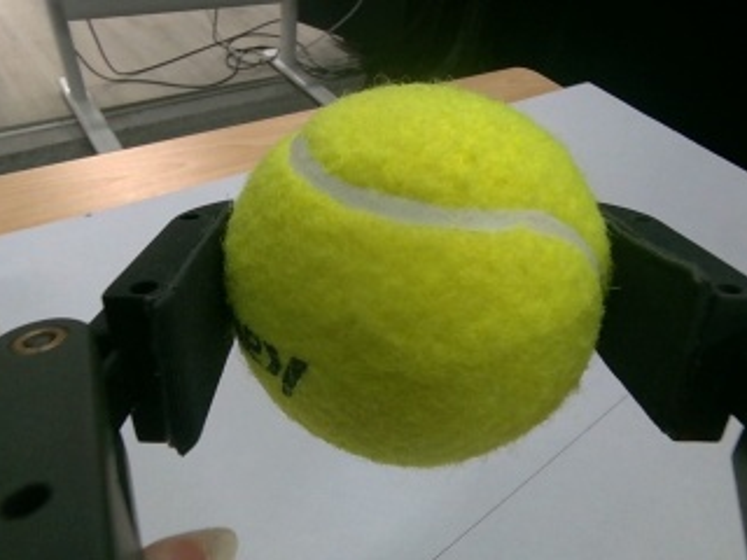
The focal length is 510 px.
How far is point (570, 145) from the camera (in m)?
0.525
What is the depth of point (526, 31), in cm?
139.8
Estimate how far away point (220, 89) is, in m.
1.933
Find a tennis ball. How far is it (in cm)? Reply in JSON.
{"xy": [419, 246], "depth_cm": 7.2}
